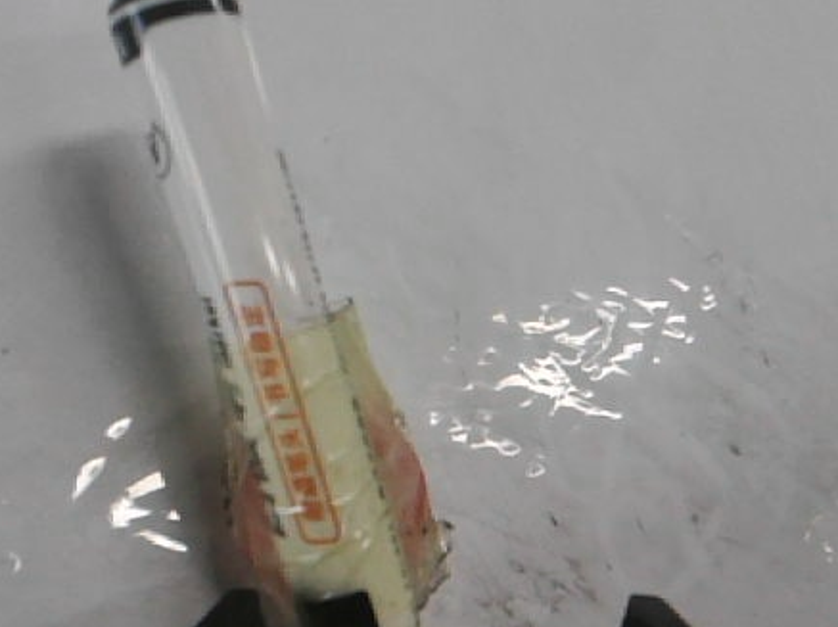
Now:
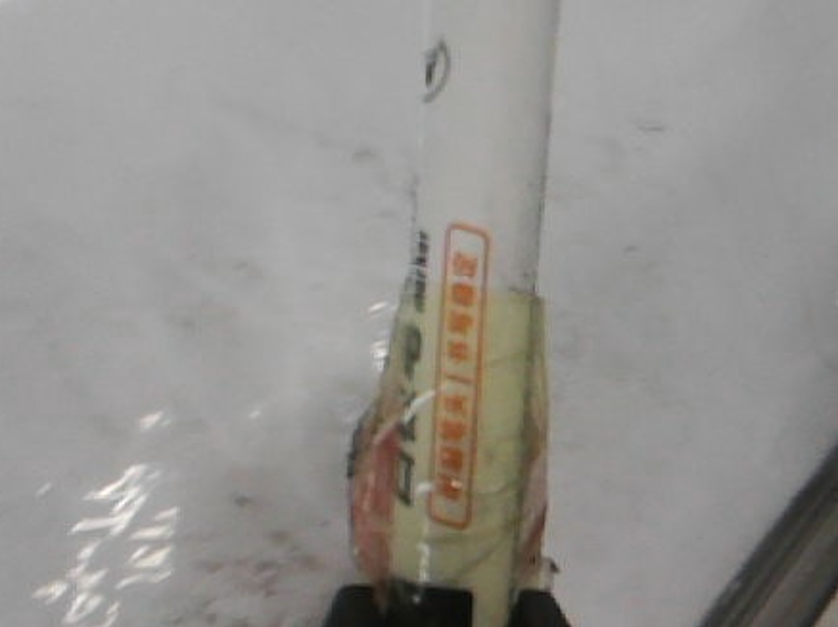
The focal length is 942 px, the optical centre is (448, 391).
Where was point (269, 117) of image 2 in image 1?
[654, 203]
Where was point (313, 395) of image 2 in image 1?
[623, 455]
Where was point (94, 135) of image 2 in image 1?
[527, 175]
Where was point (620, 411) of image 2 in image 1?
out of view
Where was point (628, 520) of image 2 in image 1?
out of view
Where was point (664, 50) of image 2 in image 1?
out of view
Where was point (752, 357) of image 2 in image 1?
out of view
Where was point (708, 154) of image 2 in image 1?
out of view
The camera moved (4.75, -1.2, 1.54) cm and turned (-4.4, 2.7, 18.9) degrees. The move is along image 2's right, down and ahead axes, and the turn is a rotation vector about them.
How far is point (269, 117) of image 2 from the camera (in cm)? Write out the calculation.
In image 1: (654, 203)
Lens distortion: small
Without the rotation = (654, 203) rotated by (4.4, -2.7, -18.9) degrees = (528, 79)
Parallax in x = 528 - 269 = 259 px
Pixels from centre = 528 - 448 = 80 px
Depth = (focal length * move right - pixels from centre * move ahead) / parallax = (942 * 4.75 - 80 * 1.54) / 259 = (4474.5 - 123.2) / 259 = 4351.3 / 259 = 16.8 cm
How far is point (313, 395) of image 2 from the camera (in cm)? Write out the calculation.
In image 1: (623, 455)
Lens distortion: small
Without the rotation = (623, 455) rotated by (4.4, -2.7, -18.9) degrees = (578, 331)
Parallax in x = 578 - 313 = 265 px
Pixels from centre = 578 - 448 = 130 px
Depth = (focal length * move right - pixels from centre * move ahead) / parallax = (942 * 4.75 - 130 * 1.54) / 265 = (4474.5 - 200.2) / 265 = 4274.3 / 265 = 16.1 cm
